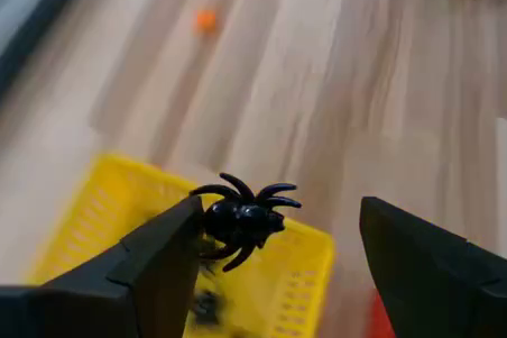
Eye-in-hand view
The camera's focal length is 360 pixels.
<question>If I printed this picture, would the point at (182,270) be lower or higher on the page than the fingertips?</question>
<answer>Lower.</answer>
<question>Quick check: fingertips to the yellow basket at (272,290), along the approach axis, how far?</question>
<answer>0.102 meters.</answer>
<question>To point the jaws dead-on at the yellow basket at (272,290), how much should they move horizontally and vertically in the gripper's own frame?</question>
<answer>0.002 meters right, 0.116 meters down.</answer>
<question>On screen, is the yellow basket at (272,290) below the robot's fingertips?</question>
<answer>Yes.</answer>
